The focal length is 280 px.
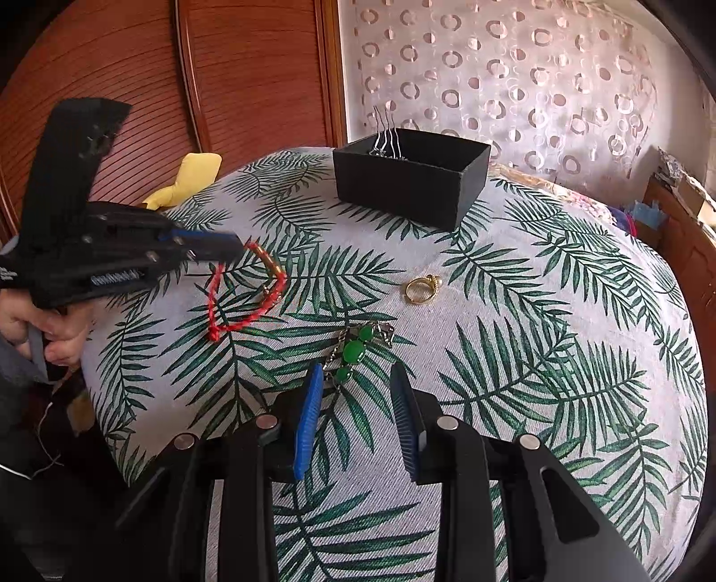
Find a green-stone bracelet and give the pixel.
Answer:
(356, 352)

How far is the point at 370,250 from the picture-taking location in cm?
21.5

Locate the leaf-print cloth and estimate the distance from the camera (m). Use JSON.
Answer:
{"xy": [560, 358], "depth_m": 0.133}

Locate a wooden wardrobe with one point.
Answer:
[134, 67]

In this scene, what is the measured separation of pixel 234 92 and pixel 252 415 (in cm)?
107.1

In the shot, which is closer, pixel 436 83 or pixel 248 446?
pixel 248 446

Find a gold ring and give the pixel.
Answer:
(423,287)

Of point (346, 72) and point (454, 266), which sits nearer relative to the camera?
point (454, 266)

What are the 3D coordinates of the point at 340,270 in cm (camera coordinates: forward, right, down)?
(20.1, -1.2, -2.4)

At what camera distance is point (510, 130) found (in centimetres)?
143.7

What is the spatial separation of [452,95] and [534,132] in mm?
642

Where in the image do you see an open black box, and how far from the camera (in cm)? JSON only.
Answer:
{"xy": [412, 173], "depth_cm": 20.6}

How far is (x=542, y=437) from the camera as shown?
105 millimetres

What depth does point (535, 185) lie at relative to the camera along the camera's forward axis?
98.3 cm

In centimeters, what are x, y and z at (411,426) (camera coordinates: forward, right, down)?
(7.9, 1.7, 3.9)

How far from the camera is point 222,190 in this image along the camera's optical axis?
34.8 cm

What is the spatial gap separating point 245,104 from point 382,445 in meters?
1.12

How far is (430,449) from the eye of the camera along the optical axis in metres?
0.07

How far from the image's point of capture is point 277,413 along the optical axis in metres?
0.08

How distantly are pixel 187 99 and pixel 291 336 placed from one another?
3.084 feet

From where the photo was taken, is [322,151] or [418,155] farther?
[322,151]

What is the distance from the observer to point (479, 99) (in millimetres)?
1395

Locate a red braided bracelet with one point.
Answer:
(244, 296)
